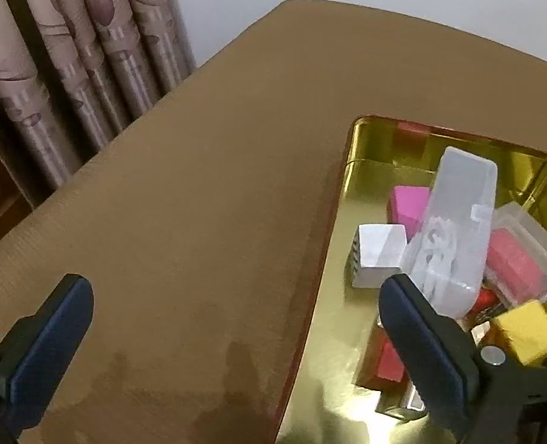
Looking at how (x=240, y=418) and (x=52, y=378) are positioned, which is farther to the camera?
(x=240, y=418)

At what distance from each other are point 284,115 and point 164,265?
187mm

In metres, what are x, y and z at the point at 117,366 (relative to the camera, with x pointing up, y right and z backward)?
(-0.097, -0.097, -0.213)

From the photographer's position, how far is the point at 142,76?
28.69 inches

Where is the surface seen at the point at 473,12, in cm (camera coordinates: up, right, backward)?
(30.7, 32.4, -44.9)

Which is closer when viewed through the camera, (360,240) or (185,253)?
(360,240)

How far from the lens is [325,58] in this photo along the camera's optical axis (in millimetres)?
410

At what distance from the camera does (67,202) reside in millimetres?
296

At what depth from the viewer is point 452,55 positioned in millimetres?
408

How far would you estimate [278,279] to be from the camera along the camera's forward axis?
0.818 ft

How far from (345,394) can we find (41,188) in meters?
0.748

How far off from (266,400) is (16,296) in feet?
0.667

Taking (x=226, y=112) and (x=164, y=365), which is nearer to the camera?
(x=164, y=365)

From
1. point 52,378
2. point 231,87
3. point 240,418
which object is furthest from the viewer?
point 231,87

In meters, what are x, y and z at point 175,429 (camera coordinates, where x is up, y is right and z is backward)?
(-0.126, -0.054, -0.191)

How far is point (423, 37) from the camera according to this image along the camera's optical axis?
1.432 ft

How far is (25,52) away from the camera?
1.598 feet

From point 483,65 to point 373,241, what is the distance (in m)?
0.342

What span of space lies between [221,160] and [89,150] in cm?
55.3

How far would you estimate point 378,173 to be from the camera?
0.933 feet

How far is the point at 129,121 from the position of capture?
2.590 ft

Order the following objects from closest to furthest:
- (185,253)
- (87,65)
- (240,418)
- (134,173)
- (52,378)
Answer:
(52,378) → (240,418) → (185,253) → (134,173) → (87,65)

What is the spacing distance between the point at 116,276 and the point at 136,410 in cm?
10.1
